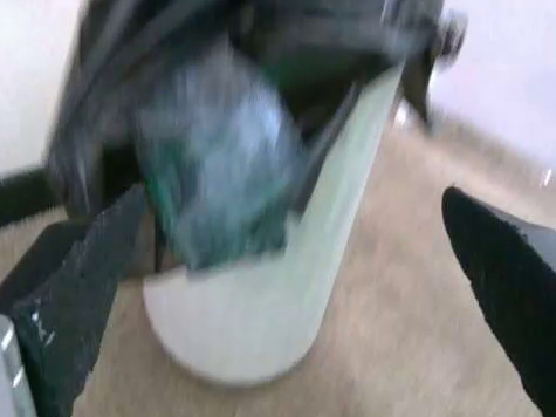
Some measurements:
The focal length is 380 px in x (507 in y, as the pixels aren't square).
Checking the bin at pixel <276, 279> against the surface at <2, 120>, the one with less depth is the bin at pixel <276, 279>.
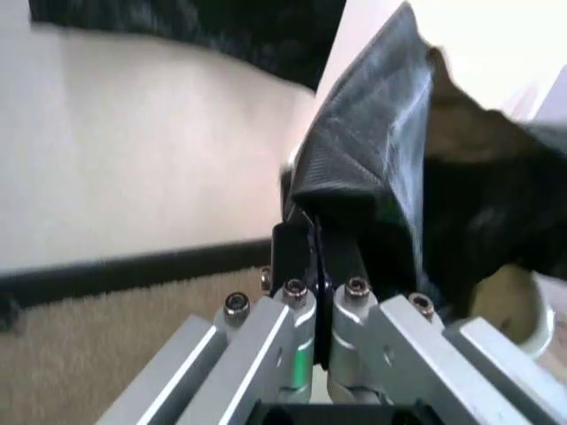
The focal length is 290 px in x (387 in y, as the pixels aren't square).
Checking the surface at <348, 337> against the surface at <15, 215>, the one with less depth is the surface at <348, 337>.
